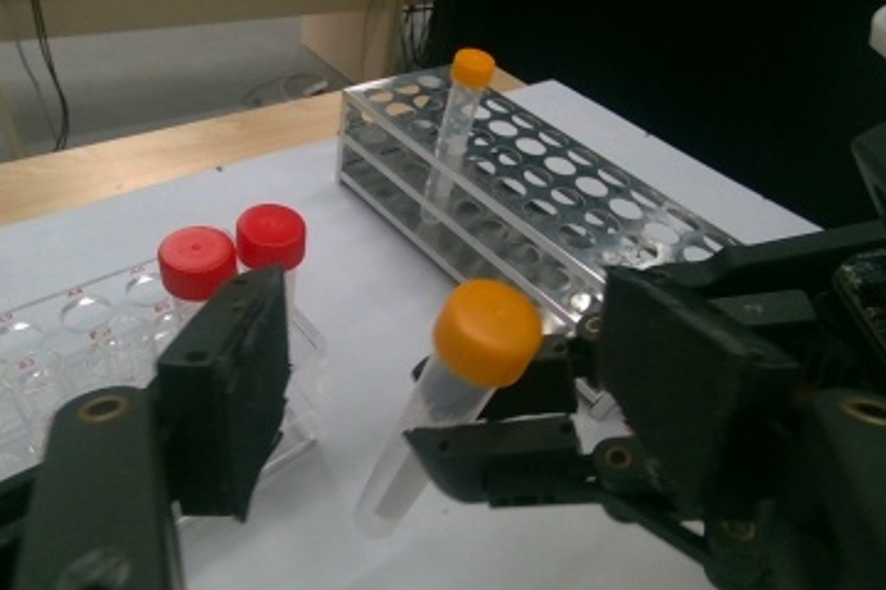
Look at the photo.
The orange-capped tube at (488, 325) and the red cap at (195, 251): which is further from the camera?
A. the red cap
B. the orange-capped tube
A
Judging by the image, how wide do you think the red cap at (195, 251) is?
19 millimetres.
